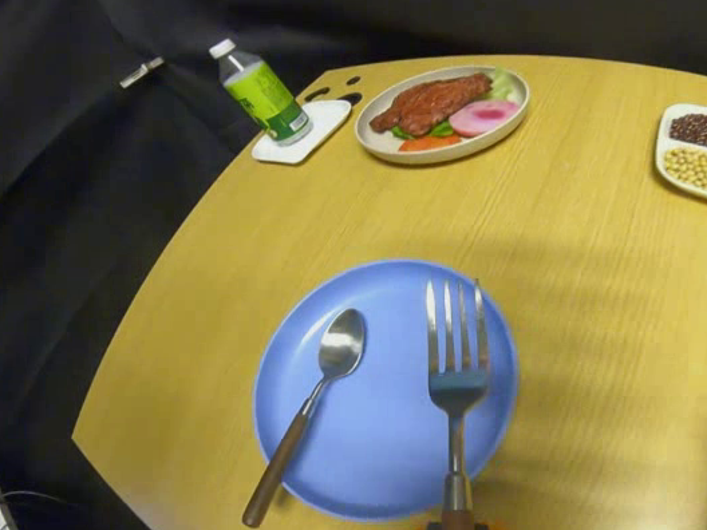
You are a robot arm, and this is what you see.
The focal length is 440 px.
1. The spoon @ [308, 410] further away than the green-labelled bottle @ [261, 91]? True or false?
False.
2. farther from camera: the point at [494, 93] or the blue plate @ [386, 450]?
The farther one is the point at [494, 93].
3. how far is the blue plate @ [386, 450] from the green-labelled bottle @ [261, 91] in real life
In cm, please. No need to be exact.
I'd say 53 cm.
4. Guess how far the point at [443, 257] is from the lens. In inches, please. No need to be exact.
14 in from the camera.
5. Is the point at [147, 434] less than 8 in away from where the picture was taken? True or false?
False.
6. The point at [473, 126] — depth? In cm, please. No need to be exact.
Depth: 45 cm.
